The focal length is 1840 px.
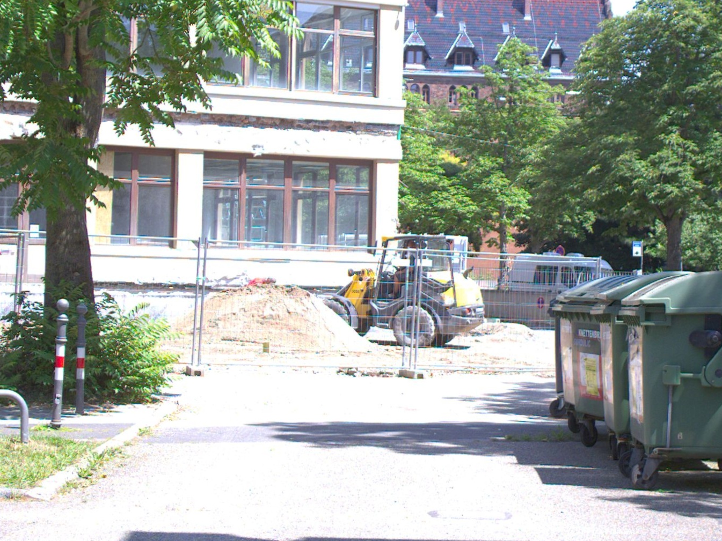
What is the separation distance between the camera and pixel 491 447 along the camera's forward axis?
1590 cm

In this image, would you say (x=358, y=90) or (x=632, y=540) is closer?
(x=632, y=540)

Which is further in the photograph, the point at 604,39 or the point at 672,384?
the point at 604,39

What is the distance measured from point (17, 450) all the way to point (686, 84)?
4694 cm

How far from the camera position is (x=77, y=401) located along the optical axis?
18157 millimetres

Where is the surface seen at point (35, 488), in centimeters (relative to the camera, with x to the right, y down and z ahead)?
(-195, 130, 1098)

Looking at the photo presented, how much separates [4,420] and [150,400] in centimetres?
219

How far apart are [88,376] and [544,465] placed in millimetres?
4810

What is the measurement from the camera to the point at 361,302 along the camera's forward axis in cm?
4088

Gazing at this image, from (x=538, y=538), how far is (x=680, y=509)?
70.7 inches

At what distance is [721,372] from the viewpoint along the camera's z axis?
11940 mm

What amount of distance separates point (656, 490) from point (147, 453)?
4129 millimetres

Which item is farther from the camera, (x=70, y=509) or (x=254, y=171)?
(x=254, y=171)

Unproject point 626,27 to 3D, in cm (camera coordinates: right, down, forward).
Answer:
(851, -776, 5922)

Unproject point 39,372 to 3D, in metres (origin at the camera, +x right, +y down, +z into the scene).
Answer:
(-3.23, 1.02, 18.44)

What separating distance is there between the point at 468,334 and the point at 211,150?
10067mm

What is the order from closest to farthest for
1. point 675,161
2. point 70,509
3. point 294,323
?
point 70,509 → point 294,323 → point 675,161

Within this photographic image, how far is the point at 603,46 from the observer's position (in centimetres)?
6128

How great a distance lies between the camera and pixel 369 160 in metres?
50.0

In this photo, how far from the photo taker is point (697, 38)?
5876 centimetres

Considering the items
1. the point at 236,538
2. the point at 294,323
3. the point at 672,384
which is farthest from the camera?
the point at 294,323

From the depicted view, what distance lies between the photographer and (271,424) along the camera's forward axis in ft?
59.3

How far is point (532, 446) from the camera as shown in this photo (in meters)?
16.1
